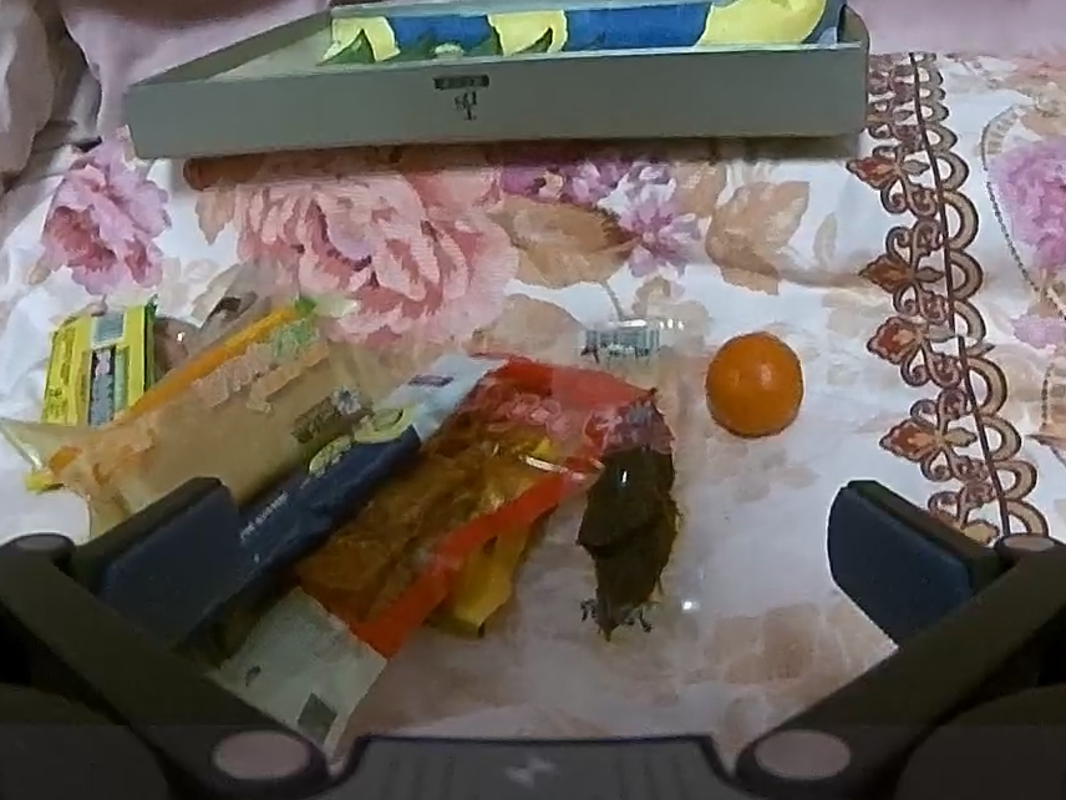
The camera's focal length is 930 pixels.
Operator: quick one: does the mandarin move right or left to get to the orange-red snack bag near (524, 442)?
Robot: left
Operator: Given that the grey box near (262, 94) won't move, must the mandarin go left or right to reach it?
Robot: left
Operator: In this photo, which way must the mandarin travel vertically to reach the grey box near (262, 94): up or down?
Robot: up
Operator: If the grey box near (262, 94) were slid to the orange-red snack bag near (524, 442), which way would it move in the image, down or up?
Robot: down
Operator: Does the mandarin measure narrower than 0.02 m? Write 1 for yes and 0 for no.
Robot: 0
